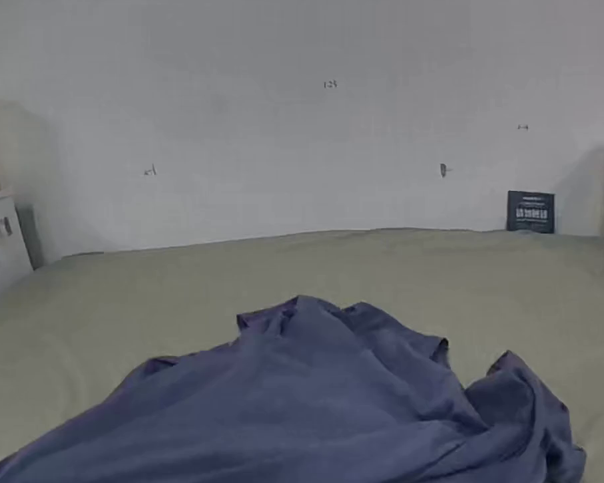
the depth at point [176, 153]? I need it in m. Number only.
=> 1.288
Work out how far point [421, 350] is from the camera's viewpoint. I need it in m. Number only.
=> 0.427
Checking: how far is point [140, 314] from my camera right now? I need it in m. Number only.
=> 0.682
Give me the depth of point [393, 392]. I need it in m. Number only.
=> 0.352
